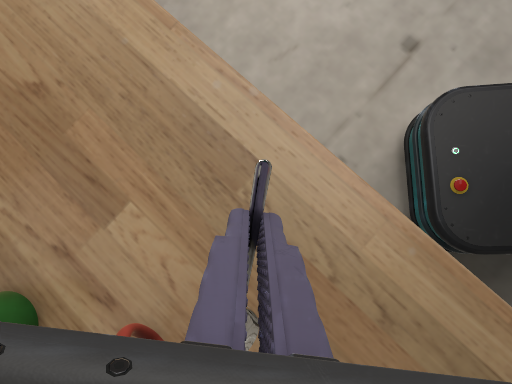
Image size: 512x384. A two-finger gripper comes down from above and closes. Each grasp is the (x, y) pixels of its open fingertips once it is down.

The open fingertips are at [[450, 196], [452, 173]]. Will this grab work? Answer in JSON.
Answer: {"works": false, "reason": "slips"}

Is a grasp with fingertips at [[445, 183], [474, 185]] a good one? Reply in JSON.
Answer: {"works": true}

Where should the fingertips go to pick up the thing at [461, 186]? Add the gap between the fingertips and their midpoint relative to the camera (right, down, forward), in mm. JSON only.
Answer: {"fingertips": [[456, 175], [463, 195]], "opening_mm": 58, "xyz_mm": [566, -18, 947]}

